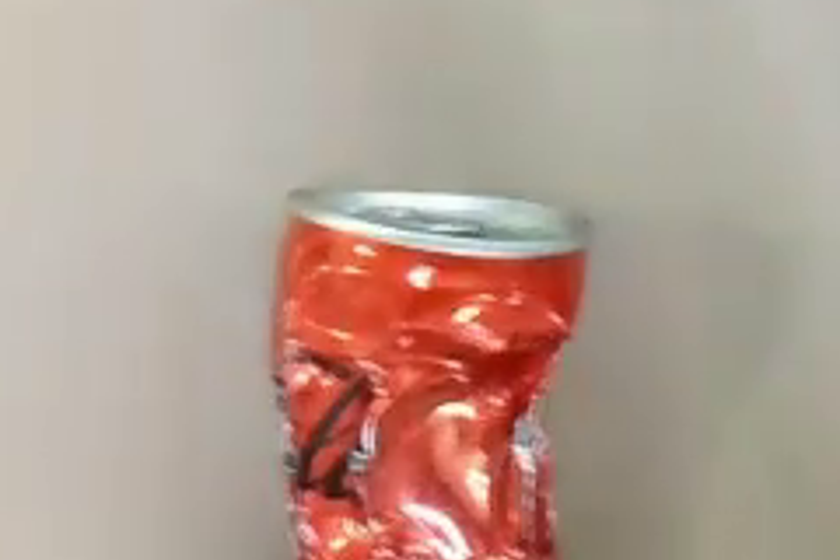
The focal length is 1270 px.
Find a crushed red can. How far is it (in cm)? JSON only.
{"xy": [425, 306], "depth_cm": 18.8}
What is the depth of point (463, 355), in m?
0.191
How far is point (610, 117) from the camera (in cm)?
23.0
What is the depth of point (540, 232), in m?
0.199
